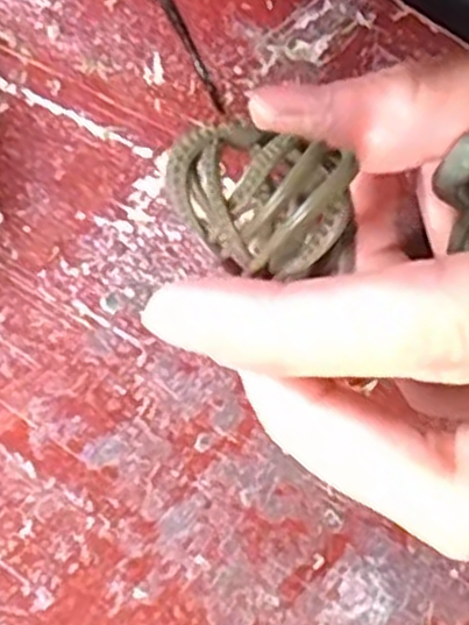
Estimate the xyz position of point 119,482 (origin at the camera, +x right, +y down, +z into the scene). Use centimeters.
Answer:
(-2.1, 3.0, 16.3)

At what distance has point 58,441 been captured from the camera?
16.5 centimetres

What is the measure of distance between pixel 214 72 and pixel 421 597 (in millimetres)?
111

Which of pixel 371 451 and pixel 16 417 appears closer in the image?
pixel 371 451

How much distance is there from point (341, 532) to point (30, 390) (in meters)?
0.063

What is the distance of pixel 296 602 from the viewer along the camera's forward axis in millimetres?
157

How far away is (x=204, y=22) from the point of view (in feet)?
0.625

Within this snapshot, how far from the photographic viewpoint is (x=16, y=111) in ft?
0.604

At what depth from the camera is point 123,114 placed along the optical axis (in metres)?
0.184

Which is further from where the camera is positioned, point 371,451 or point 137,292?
point 137,292

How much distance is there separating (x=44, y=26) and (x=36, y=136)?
0.093 feet

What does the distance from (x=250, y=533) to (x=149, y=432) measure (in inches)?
1.01

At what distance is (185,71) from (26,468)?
8.9 centimetres

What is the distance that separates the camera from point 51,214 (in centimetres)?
17.8

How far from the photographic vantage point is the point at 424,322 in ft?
0.371

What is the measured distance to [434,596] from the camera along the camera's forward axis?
0.157 metres

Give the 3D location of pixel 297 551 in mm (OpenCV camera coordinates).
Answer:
(11, 41, 160)

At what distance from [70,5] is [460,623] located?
5.83 inches

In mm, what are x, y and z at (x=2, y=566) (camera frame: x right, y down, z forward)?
(-41, 44, 159)

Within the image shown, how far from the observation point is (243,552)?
0.160 m
